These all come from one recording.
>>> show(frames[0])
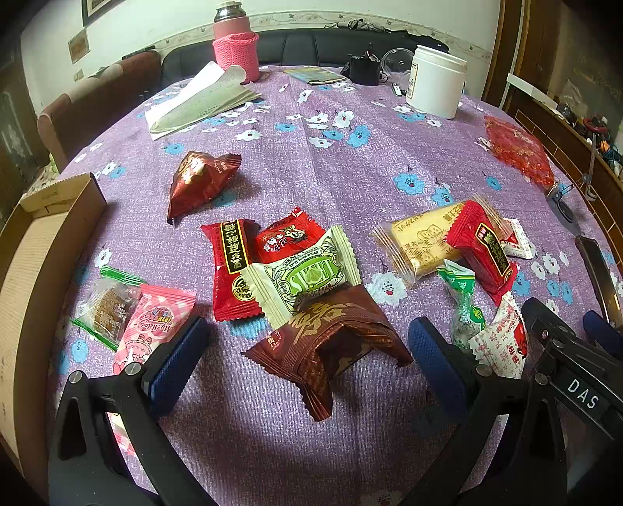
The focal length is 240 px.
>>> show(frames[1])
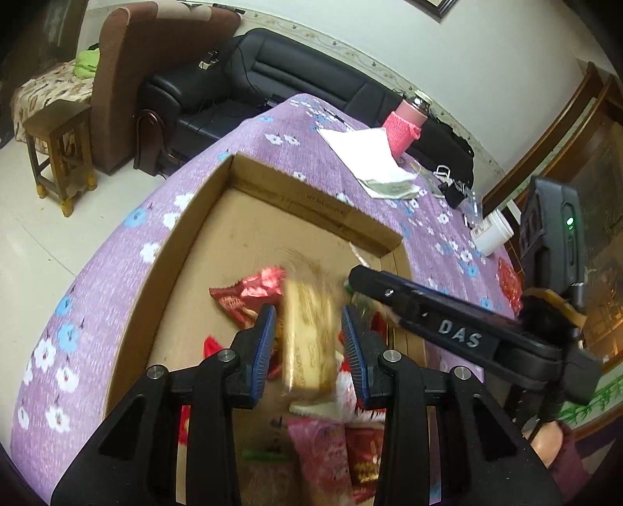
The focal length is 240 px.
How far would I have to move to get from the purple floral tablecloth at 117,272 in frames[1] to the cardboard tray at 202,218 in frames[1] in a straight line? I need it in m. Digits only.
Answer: 0.081
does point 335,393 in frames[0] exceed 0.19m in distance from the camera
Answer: No
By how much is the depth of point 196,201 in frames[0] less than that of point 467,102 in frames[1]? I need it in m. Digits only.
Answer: 1.030
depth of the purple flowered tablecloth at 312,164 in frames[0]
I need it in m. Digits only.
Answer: 0.185
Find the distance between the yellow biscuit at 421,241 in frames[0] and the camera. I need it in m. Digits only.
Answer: 0.129
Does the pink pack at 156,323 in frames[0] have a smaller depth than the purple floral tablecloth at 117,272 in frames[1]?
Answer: Yes
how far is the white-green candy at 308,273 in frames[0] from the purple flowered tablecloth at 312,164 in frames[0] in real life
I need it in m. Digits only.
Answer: 0.111
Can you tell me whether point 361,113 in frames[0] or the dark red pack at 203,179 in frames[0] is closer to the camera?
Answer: dark red pack at 203,179 in frames[0]
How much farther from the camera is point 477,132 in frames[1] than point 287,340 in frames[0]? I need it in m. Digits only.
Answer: 1.231
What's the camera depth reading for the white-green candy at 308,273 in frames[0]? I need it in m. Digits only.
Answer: 0.111
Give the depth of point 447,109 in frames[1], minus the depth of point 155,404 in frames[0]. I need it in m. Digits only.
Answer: 1.221
